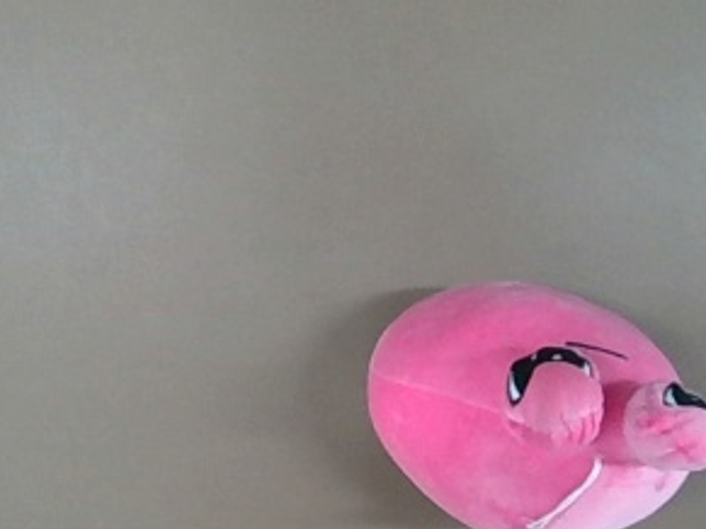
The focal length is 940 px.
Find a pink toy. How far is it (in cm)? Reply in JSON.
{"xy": [542, 421], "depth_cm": 44.1}
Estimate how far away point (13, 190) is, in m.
0.614
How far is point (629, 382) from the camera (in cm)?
49.1
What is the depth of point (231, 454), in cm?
63.4
